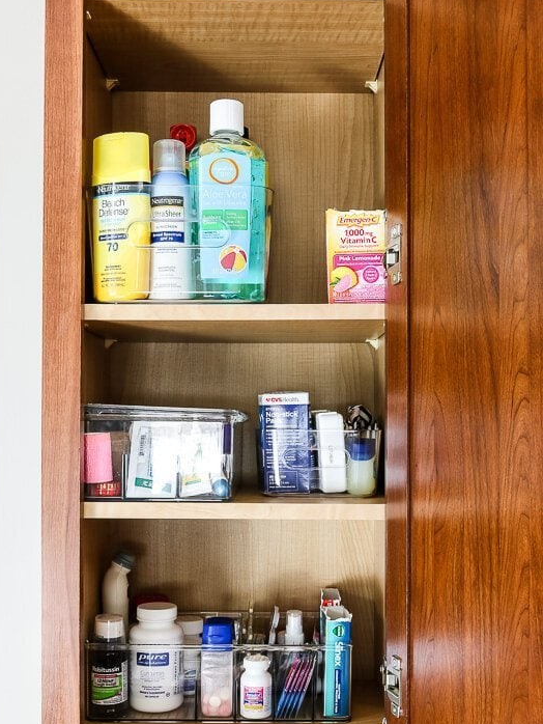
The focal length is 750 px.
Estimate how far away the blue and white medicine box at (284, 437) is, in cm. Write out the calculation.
Opposite edges: (283, 392), (286, 494)
Actual size ≈ 12.2 cm
Size in the image = √((286 - 283)² + (494 - 392)²) = 102 px
Depth = focal length × actual size / size in the image = 750 × 12.2 / 102 = 89.7 cm
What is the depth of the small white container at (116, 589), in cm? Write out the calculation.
Opposite edges: (133, 555), (126, 636)
Actual size ≈ 10.2 cm
Size in the image = √((133 - 126)² + (636 - 555)²) = 81 px
Depth = focal length × actual size / size in the image = 750 × 10.2 / 81 = 94.4 cm
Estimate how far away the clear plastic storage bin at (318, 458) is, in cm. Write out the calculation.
Opposite edges: (258, 462), (378, 463)
Actual size ≈ 14.3 cm
Size in the image = √((378 - 258)² + (463 - 462)²) = 120 px
Depth = focal length × actual size / size in the image = 750 × 14.3 / 120 = 89.4 cm
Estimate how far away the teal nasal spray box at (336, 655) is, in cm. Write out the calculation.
Opposite edges: (337, 605), (336, 720)
Actual size ≈ 13.4 cm
Size in the image = √((337 - 336)² + (720 - 605)²) = 115 px
Depth = focal length × actual size / size in the image = 750 × 13.4 / 115 = 87.4 cm
